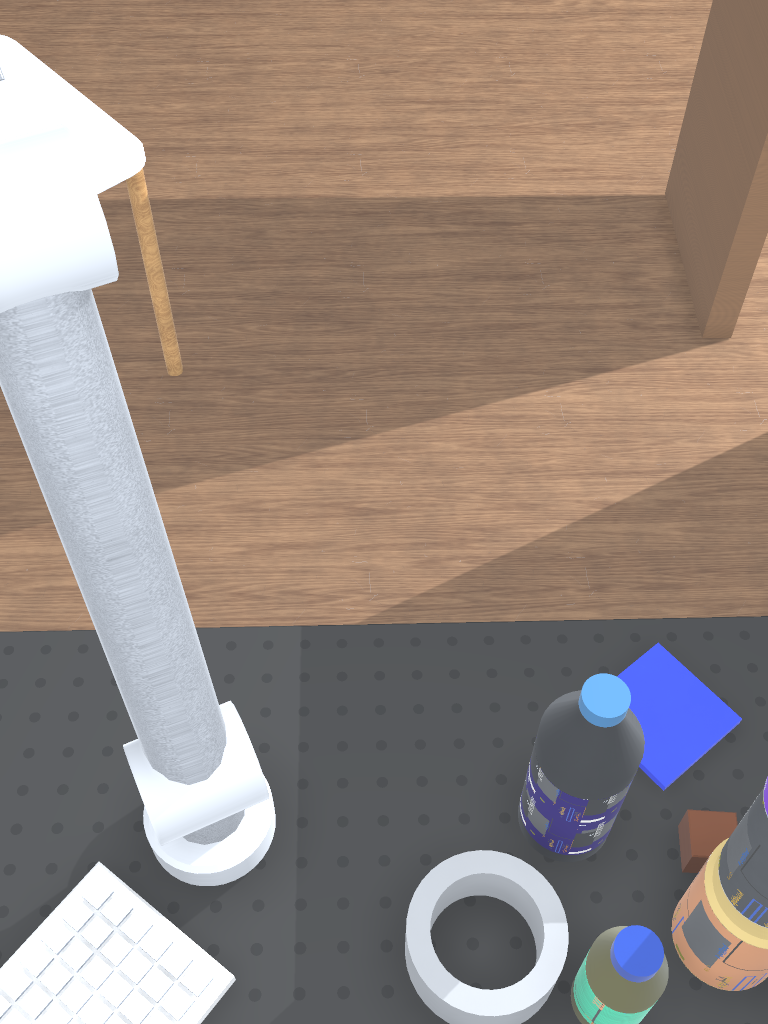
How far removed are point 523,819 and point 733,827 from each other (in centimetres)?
14.9

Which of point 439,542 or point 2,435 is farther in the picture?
point 2,435

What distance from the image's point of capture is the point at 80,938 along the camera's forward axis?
2.624ft

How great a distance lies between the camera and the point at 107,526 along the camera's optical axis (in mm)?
599

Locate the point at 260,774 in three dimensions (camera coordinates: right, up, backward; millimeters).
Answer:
(-81, -172, -760)

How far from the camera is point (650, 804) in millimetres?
872

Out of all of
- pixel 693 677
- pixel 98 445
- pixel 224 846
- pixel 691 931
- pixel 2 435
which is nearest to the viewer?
pixel 98 445

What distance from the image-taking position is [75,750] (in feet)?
2.940

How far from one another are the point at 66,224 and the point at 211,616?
1.292 metres

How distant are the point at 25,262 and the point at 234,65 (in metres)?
2.269

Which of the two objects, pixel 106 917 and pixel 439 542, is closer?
pixel 106 917

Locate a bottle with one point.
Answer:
(580, 769)

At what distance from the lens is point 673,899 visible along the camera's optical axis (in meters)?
0.831

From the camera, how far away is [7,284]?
1.620 ft

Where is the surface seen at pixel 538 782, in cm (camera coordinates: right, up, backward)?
(10.4, -18.1, -77.7)

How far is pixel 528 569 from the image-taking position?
5.894 ft

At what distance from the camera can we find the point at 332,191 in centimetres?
232.2

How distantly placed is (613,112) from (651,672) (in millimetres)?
1854
